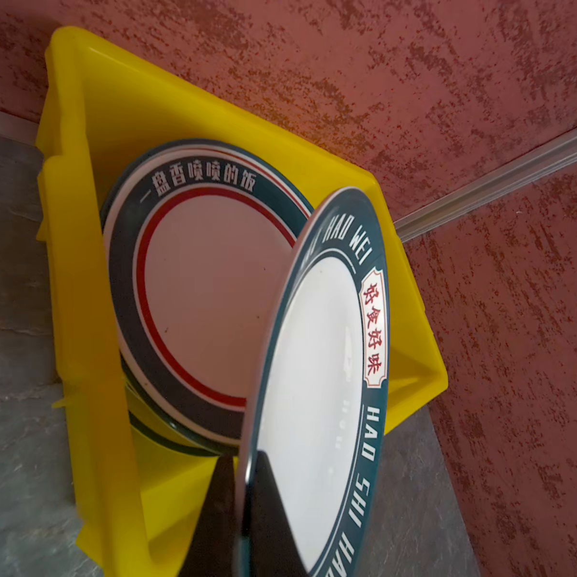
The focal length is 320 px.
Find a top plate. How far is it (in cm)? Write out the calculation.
Pixel: (203, 215)
Edge pixels: (147, 402), (227, 145)
Size in pixels = √((227 - 147)² + (402 - 145)²) = 269 px
True size ≈ 17.0 cm
Distance from the camera = focal length · true size / size in pixels = 320 · 17.0 / 269 = 20.2 cm
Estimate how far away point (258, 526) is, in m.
0.068
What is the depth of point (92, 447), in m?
0.118
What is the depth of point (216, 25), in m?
0.220
